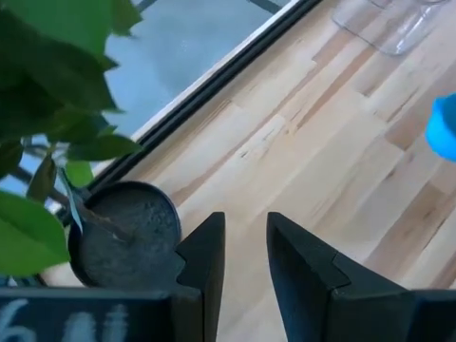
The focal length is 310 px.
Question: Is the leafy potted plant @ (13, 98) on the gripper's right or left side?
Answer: Left

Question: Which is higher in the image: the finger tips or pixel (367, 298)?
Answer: The finger tips

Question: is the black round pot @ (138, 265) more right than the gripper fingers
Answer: Nope

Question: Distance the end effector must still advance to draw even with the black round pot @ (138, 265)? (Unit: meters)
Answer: 0.172 meters

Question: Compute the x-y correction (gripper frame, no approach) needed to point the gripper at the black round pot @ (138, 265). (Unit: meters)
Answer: Left by 0.098 meters, then down by 0.144 meters

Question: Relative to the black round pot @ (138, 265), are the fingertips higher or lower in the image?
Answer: Higher

